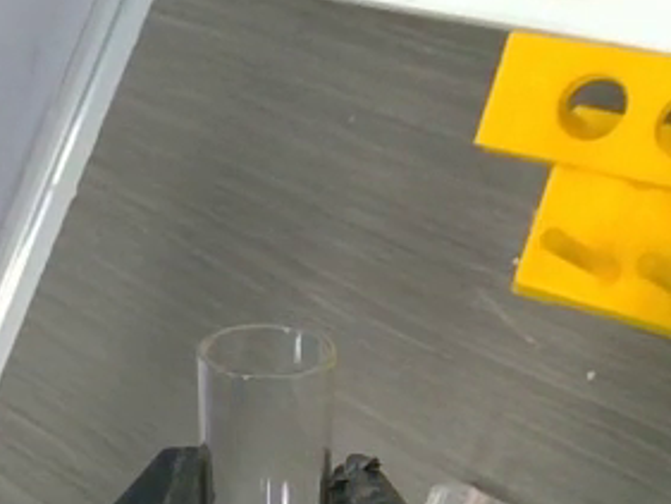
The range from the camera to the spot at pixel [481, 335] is 43 centimetres.
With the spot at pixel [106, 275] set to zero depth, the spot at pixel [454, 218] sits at -9 centimetres.
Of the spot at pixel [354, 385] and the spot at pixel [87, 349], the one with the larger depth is the spot at pixel [87, 349].
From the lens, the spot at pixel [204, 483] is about 14 centimetres away.
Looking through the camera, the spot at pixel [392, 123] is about 47 centimetres away.
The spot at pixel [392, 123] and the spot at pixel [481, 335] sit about 11 centimetres from each other.
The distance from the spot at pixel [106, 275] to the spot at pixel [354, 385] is 16 centimetres.
